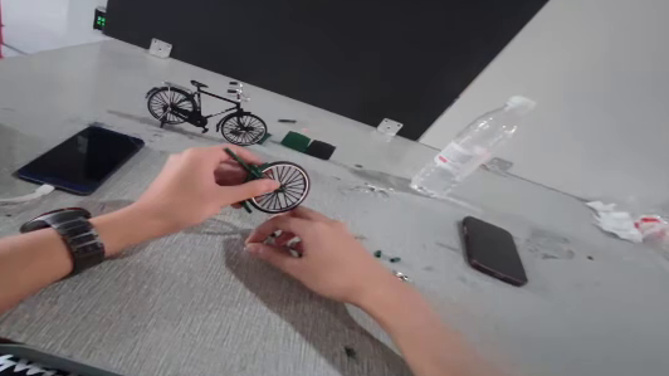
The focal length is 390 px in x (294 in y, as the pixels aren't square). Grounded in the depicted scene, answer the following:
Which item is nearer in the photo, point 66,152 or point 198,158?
point 198,158

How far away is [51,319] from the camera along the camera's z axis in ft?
0.739

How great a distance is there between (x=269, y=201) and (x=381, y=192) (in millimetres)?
298

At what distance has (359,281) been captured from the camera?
311 mm

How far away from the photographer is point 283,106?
0.812m

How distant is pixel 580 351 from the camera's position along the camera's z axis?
475 mm

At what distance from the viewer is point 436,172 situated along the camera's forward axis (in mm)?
685

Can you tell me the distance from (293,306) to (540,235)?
566 millimetres

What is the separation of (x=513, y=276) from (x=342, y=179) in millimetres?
275

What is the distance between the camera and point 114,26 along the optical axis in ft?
2.623

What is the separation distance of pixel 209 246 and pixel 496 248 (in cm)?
41.0

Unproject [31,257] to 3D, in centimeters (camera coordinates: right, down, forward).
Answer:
(-18.6, 5.7, 20.8)

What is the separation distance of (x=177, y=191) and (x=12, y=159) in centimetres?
20.8

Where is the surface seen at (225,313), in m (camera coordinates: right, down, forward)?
(-0.086, 0.132, 0.296)

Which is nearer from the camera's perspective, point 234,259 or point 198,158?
point 198,158

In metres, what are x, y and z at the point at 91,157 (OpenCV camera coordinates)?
(-0.266, -0.046, 0.388)

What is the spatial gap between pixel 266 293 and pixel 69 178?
0.798 ft

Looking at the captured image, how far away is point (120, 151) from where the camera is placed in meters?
0.421

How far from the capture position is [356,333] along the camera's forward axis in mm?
342

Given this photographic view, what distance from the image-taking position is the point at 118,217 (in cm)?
25.7
